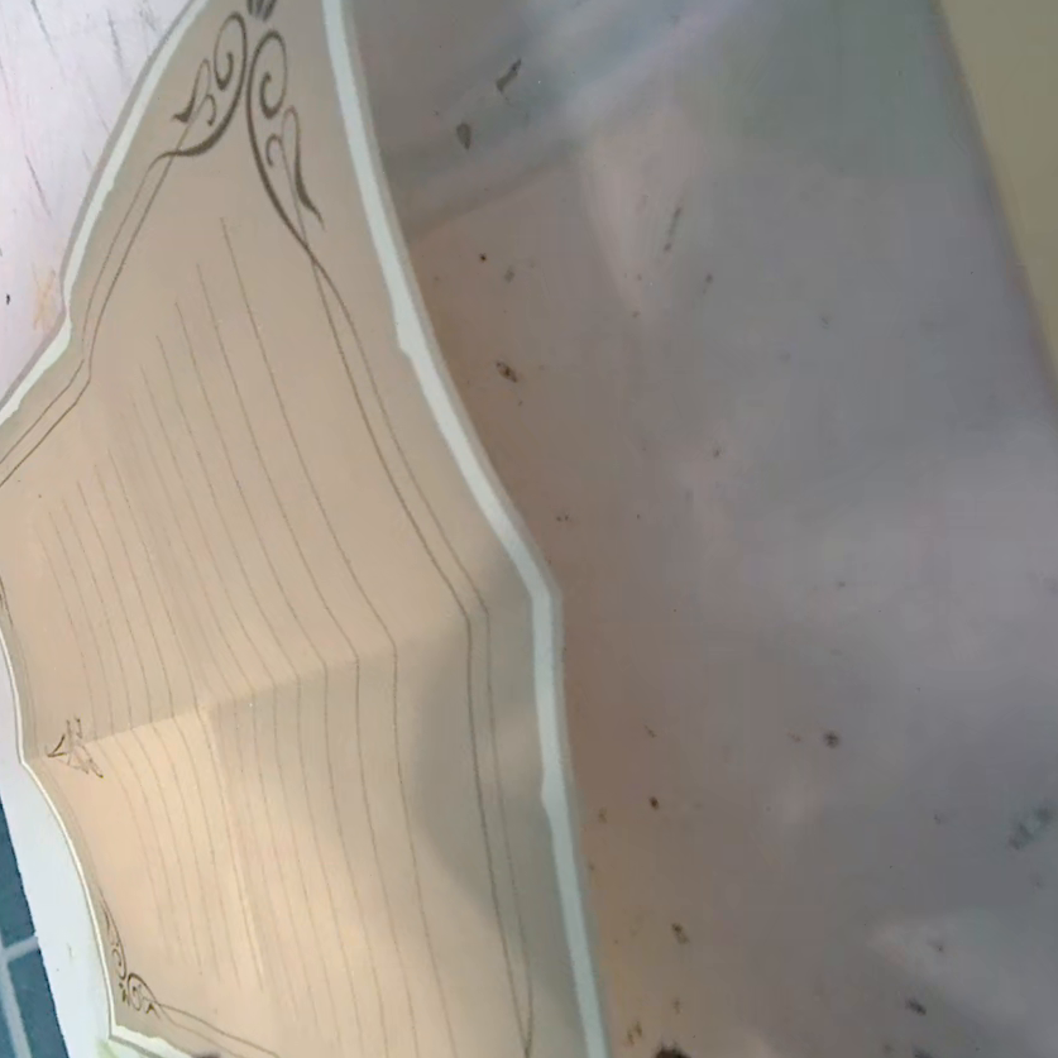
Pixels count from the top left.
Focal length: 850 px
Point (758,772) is 0.000 meters above the table.
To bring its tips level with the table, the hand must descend 0.037 meters.
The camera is 0.088 meters above the table.
